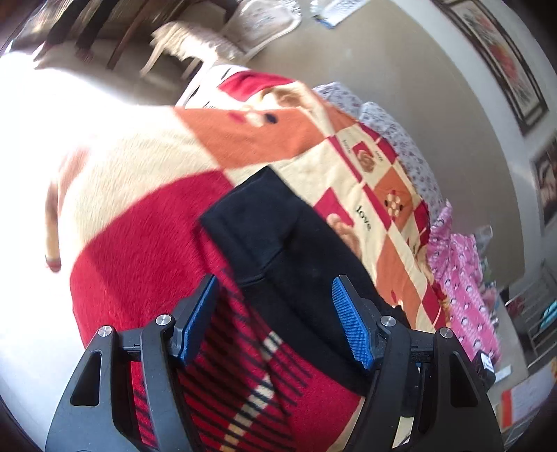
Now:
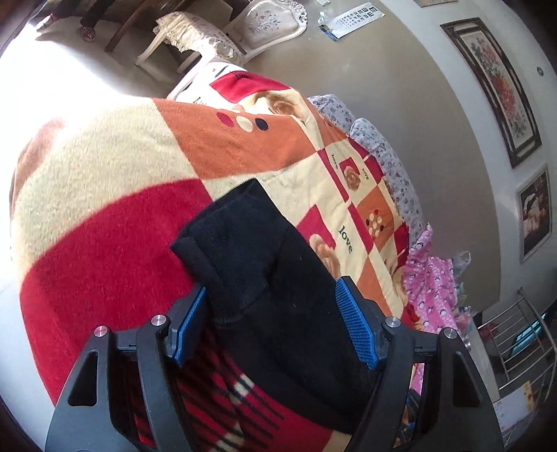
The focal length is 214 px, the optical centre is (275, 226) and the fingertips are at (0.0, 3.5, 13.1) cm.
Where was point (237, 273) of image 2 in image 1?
[257, 242]
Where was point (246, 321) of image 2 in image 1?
[268, 281]
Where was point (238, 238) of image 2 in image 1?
[256, 214]
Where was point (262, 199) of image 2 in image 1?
[276, 182]
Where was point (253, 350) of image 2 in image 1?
[276, 306]
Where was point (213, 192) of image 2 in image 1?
[235, 180]
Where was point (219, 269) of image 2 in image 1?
[241, 239]
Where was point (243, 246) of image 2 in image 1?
[261, 221]
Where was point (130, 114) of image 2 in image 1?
[154, 121]
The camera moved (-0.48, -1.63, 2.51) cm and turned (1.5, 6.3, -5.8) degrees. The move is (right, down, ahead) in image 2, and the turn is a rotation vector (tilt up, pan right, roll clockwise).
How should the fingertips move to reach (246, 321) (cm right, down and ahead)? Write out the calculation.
Same point in image 1: (268, 281)
Lens distortion: too large to triangulate
Depth by eye ≈ 11.2 cm
Right of the camera ≈ -1.6 cm
Down from the camera ≈ 5.4 cm
Offset = (right, down, depth) - fingertips = (-1.6, 5.4, 11.2) - (0.0, 3.5, 13.1) = (-1.6, 1.9, -1.9) cm
Between the fingers? maybe
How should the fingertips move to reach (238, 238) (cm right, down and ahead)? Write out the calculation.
Same point in image 1: (256, 214)
Lens distortion: small
With the camera's turn undone = (256, 214) rotated by (-1.5, -6.3, 5.8) degrees = (233, 216)
Parallax in y = 216 - 238 = -22 px
Pixels from centre = 216 - 226 = -10 px
Depth = (focal length · move down - pixels from centre · move ahead) / parallax = (214 · (-1.63) - (-10) · 2.51) / (-22) = (-348.82 - (-25.1)) / (-22) = -323.72 / (-22) = 14.7 cm
Right of the camera = (x - centre x) · depth / focal length = (238 - 275) · 14.7 / 214 = -2.5 cm
Down from the camera = (y - centre y) · depth / focal length = (238 - 226) · 14.7 / 214 = 0.8 cm
Offset = (right, down, depth) - fingertips = (-2.5, 0.8, 14.7) - (0.0, 3.5, 13.1) = (-2.5, -2.7, 1.6) cm
Between the fingers? no
